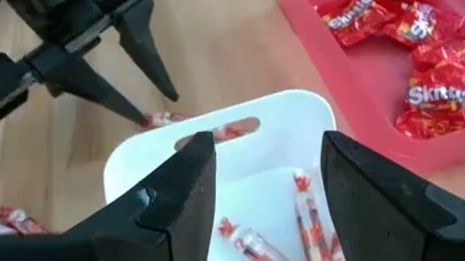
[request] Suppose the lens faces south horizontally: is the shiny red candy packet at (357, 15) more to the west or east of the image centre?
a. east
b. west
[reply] b. west
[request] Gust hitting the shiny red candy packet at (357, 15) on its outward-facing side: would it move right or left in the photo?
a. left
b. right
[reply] a. left
